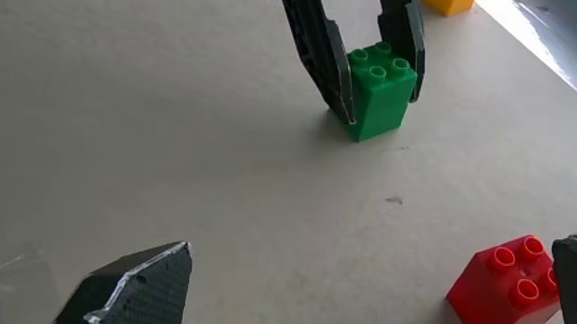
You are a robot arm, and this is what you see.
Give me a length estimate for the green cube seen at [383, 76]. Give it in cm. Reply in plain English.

My estimate is 4.7 cm.

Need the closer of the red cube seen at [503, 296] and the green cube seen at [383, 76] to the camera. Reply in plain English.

It's the red cube.

